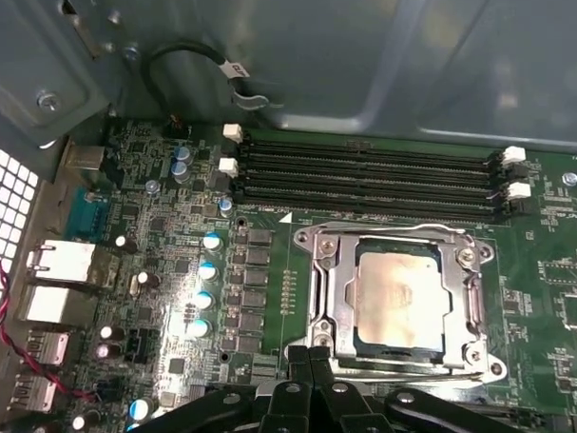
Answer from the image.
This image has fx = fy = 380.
[request] Which is the far one, the point at column 221, row 189 or the point at column 202, row 32?
[reply] the point at column 221, row 189
[request] Which is the far one, the cpu cover near column 331, row 301 or the point at column 555, row 189?
[reply] the point at column 555, row 189
[request] distance camera the point at column 435, row 346
Give it in centimeters. Roughly is fine.
[reply] 17 centimetres
